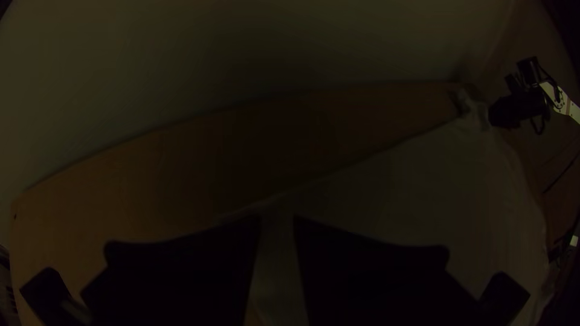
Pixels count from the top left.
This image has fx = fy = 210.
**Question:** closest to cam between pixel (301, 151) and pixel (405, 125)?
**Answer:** Pixel (301, 151).

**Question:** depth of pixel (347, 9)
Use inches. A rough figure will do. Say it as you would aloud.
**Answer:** Six inches.

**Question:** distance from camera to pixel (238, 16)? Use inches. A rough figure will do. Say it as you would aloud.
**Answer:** Five inches.

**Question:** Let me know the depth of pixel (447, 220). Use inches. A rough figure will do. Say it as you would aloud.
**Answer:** Six inches.

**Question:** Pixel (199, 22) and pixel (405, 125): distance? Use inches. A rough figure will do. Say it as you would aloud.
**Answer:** Ten inches.

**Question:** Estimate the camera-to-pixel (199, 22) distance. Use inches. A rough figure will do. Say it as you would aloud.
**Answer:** Five inches.

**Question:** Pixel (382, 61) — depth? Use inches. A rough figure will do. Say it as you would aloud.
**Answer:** Ten inches.

